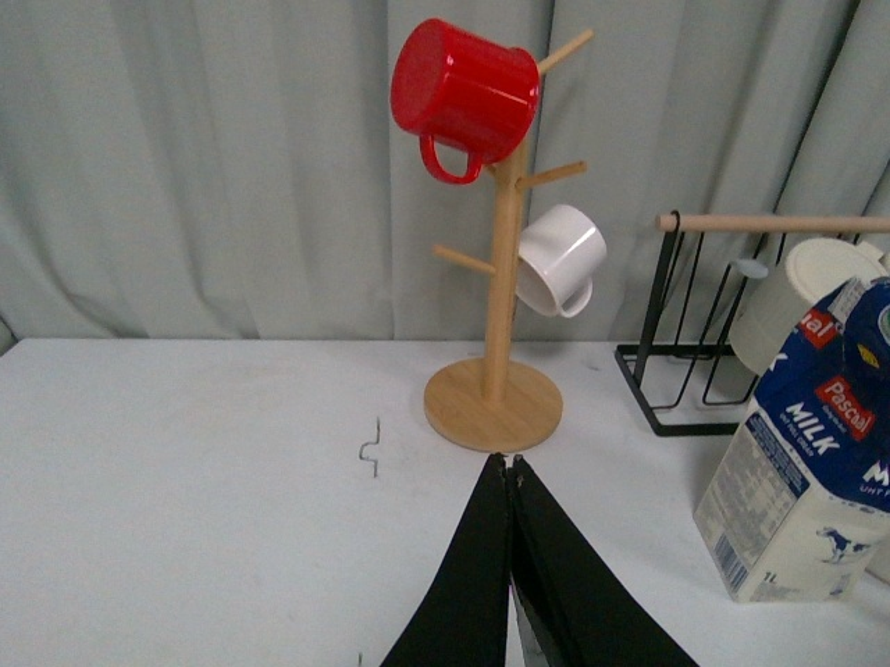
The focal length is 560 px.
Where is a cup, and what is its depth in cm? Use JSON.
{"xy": [465, 89], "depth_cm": 31.9}
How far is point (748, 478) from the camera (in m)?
0.34
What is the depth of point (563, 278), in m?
0.44
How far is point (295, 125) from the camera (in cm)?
44.9
